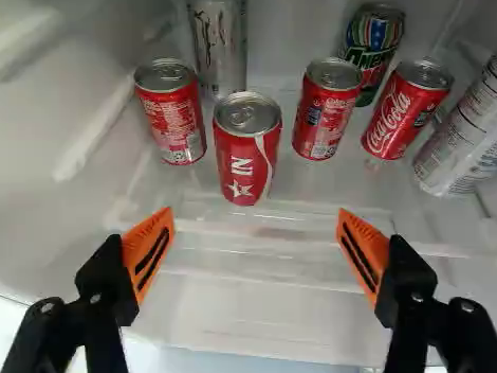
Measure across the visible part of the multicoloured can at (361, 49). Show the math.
True span ~ 6.4 cm
Edges: (343, 40), (389, 62)
Span in pixels = sqrt((389 - 343)**2 + (62 - 40)**2) = 51 px
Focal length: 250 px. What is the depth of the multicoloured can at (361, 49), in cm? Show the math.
Depth = focal length * true span / span in pixels = 250 * 6.4 / 51 = 31.4 cm
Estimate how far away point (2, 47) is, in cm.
13.1
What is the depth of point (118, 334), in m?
0.097
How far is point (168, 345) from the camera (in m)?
0.489
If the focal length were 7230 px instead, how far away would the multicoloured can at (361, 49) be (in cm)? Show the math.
Depth = focal length * true span / span in pixels = 7230 * 6.4 / 51 = 907.3 cm
